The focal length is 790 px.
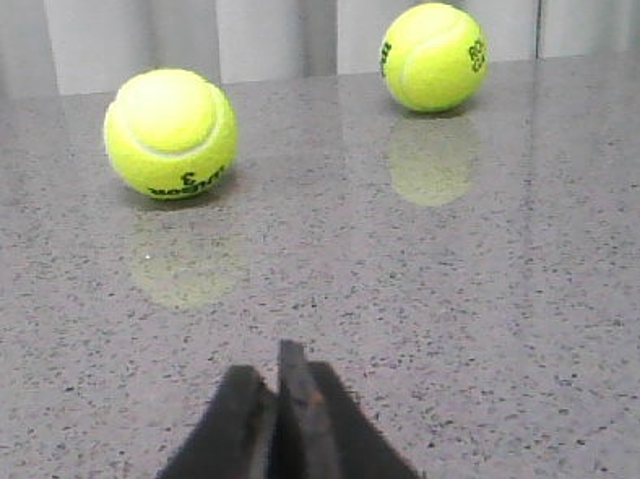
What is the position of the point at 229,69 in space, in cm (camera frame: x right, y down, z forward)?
(-7.3, -13.8, 64.0)

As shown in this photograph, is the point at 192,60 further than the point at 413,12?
Yes

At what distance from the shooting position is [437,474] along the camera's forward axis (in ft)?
0.720

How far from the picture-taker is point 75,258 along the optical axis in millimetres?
360

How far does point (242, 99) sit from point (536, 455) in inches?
16.61

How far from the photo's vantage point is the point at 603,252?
333 mm

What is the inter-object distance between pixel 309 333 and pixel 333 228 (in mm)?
92

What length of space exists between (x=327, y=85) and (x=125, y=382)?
0.393 meters

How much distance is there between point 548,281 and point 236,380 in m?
0.223

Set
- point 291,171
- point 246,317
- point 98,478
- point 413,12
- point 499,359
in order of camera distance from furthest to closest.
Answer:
point 413,12, point 291,171, point 246,317, point 499,359, point 98,478

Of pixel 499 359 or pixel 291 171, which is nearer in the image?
pixel 499 359

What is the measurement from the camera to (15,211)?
1.367 feet

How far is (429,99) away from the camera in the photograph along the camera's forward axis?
0.506 meters

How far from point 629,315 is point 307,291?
11.7 centimetres

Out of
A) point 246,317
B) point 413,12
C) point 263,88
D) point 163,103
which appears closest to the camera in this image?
point 246,317

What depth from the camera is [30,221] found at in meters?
0.404

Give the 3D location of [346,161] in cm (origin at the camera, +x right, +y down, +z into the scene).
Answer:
(1.5, -4.5, 45.6)

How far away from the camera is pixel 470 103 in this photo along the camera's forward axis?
0.542 meters

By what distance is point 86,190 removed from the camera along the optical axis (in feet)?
1.443

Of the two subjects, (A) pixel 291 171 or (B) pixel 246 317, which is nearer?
(B) pixel 246 317

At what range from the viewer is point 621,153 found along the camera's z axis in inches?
17.18

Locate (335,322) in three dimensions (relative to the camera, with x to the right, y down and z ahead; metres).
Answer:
(0.006, 0.031, 0.295)

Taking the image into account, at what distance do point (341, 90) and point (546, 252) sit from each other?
297 mm
